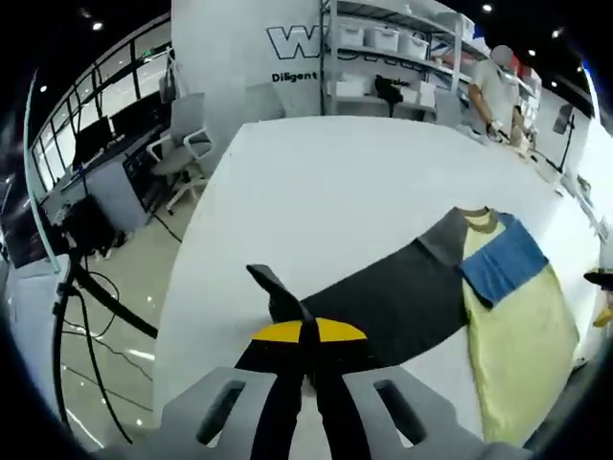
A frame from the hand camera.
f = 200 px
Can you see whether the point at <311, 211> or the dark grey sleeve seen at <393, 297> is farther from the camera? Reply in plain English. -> The point at <311, 211>, it's more distant.
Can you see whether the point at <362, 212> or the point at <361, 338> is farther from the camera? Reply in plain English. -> The point at <362, 212>, it's more distant.
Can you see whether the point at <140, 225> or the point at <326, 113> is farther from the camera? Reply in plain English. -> The point at <326, 113>, it's more distant.
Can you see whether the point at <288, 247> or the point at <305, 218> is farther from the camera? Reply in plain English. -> The point at <305, 218>, it's more distant.
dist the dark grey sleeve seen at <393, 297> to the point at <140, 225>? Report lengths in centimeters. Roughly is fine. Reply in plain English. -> Best guess: 209 centimetres.
